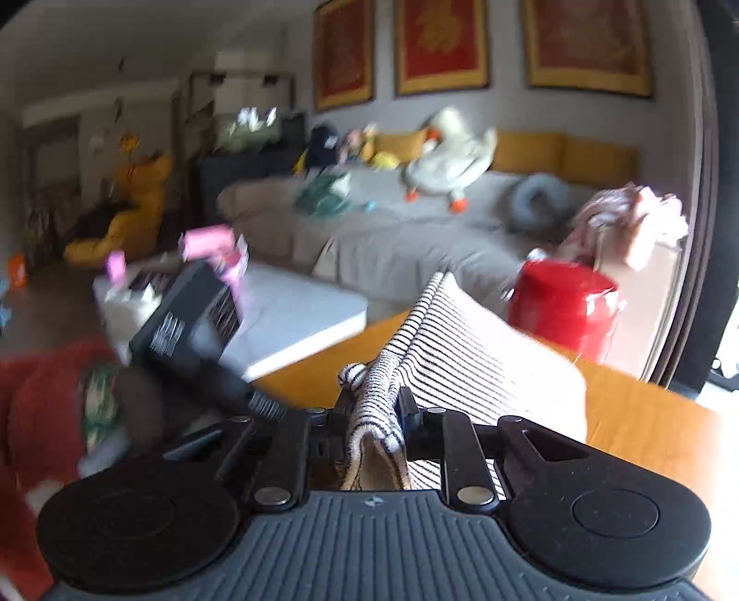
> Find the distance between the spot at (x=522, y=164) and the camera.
5.0 feet.
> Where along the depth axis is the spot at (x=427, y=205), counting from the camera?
6.0 feet.
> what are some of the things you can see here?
there's a striped cloth, a black gripper, a wooden table, a shiny red stool, a sofa with plush toys and some framed red and gold pictures.
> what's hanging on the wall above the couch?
three red pictures in gold frames are hanging above it.
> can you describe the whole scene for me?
it looks like a living room seen from behind a black gripper, which is holding up a black and white striped cloth near a wooden table. behind it there's a long sofa with soft toys and cushions, plus a shiny red stool. bright light is coming in from the right.
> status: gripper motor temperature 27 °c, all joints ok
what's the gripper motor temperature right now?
27 °c
